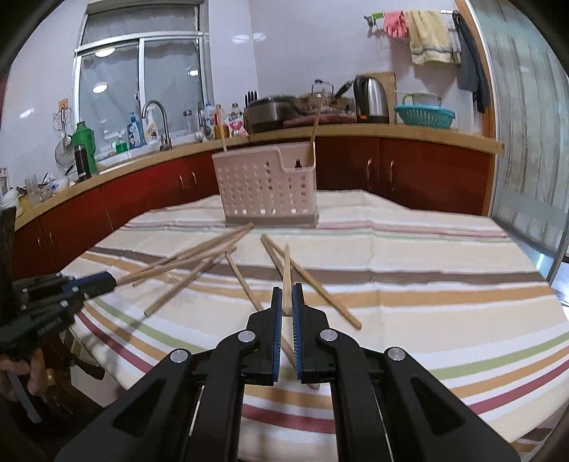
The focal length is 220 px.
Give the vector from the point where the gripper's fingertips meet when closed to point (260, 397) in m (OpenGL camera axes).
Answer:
(-0.020, -0.084, -0.004)

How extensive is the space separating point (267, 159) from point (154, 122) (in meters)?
1.371

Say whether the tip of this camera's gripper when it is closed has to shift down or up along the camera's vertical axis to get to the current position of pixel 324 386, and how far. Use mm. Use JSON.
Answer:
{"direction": "down", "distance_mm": 76}

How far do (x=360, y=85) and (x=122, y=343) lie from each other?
3.274 ft

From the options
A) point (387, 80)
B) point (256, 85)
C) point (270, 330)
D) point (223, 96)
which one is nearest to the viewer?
point (270, 330)

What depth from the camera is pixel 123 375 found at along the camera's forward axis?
13.8 cm

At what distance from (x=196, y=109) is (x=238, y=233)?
1467mm

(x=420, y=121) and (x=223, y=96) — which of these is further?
(x=223, y=96)

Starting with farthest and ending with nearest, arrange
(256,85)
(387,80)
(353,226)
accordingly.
(256,85), (387,80), (353,226)

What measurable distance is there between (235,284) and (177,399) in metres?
0.218

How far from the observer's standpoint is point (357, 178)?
726 mm

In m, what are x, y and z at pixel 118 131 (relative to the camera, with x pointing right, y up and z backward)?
(-1.126, 0.727, -1.004)

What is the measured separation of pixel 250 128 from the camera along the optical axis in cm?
123.2

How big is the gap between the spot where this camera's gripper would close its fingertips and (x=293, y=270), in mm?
150

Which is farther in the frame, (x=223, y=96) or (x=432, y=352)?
(x=223, y=96)

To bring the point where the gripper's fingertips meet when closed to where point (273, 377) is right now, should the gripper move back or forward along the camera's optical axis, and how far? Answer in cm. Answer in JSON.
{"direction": "back", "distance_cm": 6.3}

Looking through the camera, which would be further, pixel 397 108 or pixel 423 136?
pixel 397 108

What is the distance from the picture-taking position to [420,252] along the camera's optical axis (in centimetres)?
27.6

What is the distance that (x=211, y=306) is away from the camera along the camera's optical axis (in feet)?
0.759

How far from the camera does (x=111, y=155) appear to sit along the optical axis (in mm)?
1004

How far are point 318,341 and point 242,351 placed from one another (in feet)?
0.096

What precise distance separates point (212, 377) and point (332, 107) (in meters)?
1.145

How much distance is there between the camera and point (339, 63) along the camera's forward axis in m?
1.019

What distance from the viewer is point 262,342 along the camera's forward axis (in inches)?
3.17

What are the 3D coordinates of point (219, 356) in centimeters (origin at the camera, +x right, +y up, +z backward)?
(-2.3, -4.2, -6.8)

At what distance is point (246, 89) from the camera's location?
1.504m

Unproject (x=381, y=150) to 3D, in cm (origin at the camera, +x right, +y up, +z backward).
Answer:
(31.2, 29.1, -62.1)
